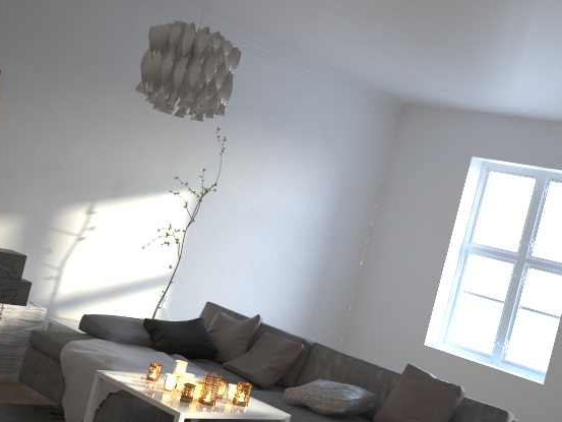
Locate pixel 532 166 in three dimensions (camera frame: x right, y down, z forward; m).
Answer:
(2.11, -0.38, 7.44)

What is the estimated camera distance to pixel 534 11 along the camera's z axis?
4.56m

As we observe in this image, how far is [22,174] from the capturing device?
601 centimetres

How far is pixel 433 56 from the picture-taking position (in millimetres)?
6166

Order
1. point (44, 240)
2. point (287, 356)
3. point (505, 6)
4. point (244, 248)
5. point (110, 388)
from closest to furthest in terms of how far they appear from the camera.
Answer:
point (505, 6)
point (110, 388)
point (287, 356)
point (44, 240)
point (244, 248)

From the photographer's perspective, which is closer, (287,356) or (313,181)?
(287,356)

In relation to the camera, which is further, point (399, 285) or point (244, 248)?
point (399, 285)

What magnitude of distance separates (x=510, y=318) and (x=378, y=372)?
8.46ft

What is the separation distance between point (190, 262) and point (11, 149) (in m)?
1.73

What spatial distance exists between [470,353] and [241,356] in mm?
2705

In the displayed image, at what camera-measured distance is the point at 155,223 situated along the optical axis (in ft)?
22.3

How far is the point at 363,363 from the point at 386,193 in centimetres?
324

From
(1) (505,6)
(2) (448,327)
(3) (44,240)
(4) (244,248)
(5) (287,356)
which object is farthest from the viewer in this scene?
(2) (448,327)

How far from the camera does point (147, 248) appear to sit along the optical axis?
6.79m

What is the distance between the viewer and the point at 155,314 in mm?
6500

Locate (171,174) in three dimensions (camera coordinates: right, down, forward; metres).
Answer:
(-0.81, -0.27, 6.83)

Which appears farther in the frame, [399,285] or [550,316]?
[399,285]

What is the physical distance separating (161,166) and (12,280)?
1.46 metres

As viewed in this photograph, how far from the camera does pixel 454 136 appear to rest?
8026 mm

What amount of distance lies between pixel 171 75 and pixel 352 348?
5.36 metres

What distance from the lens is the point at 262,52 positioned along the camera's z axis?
7.21 meters

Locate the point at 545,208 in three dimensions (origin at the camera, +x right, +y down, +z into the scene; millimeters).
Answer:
(2248, -19, 7535)

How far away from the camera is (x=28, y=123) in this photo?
5986 millimetres
